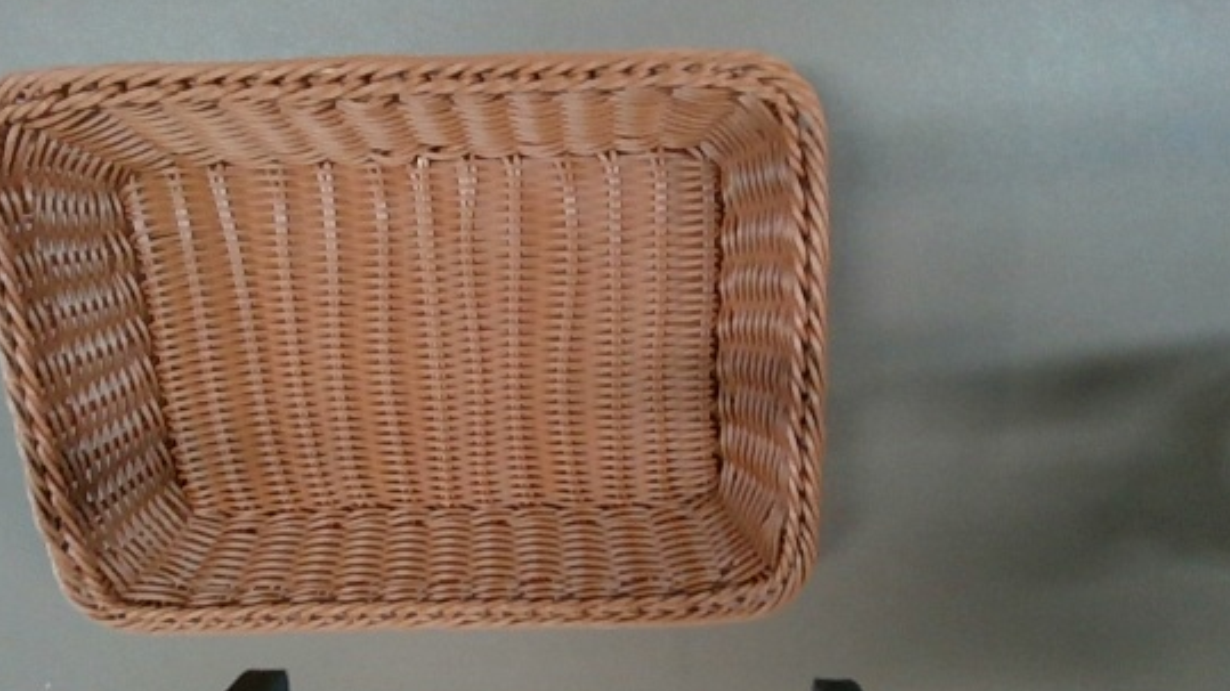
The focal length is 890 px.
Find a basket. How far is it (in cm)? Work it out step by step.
Position in the image: (781, 340)
Edge pixels: (392, 57), (398, 622)
Apparent span = √((398 − 392)² + (622 − 57)²) = 565 px
Physical span ≈ 24.3 cm
Distance from the camera = focal length × physical span ÷ apparent span = 890 × 24.3 ÷ 565 = 38.3 cm
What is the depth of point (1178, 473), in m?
0.46
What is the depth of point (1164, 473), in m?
0.46
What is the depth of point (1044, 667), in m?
0.49
